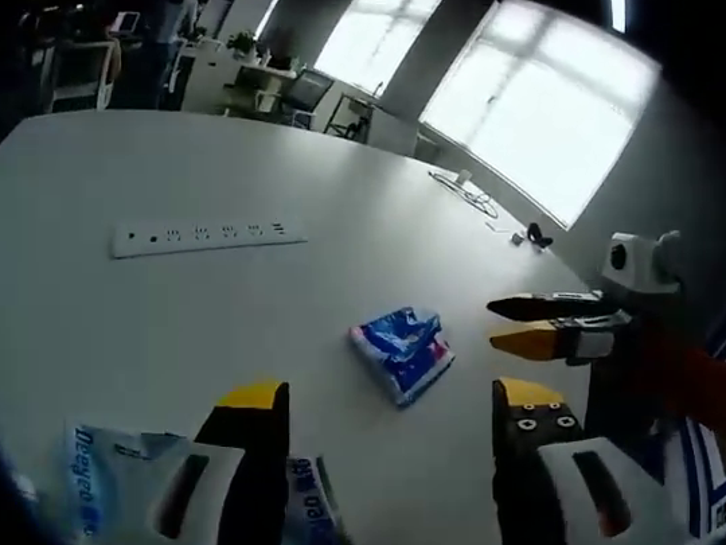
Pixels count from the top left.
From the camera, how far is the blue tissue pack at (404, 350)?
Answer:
33.0 cm
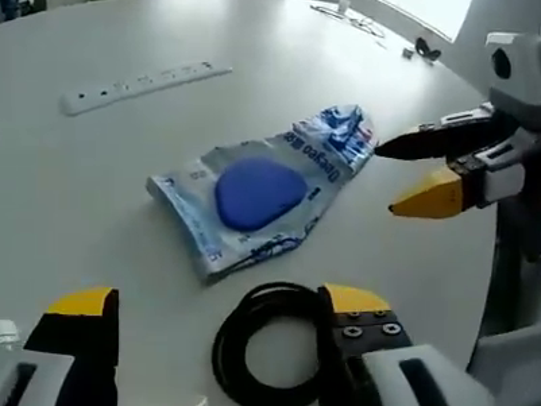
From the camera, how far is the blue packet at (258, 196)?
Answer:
29.3 cm
